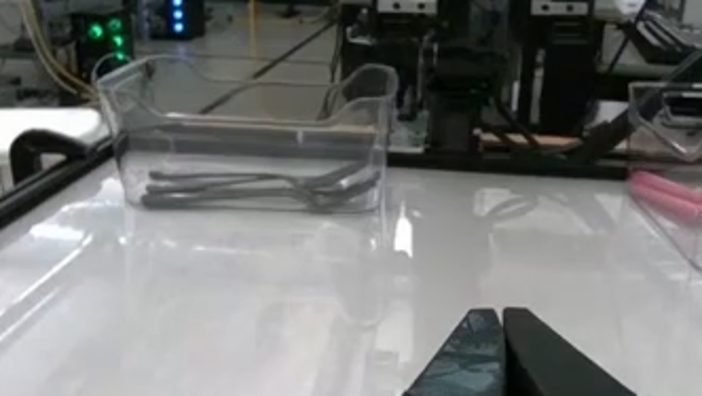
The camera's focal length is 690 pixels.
- What's the depth to the spot at (626, 138)?
- 73.1 cm.
- Can you estimate how far the spot at (91, 331) is from the spot at (483, 168)?
- 42.1 cm.
- Is the camera closer to the spot at (144, 392) than to the spot at (483, 168)? (Y/N)
- Y.
- Check the photo: how much farther is the spot at (364, 187) than the spot at (91, 331)?
- 20.8 cm.
- Please determine how far apart the spot at (364, 187) and the spot at (182, 195) are.
- 16.0 cm.
- Which object lies further away from the lens, the spot at (629, 257) or the spot at (182, 195)?
- The spot at (182, 195).
- Straight-line distance, the spot at (629, 257) to the spot at (144, 392)?
- 35.9 cm.
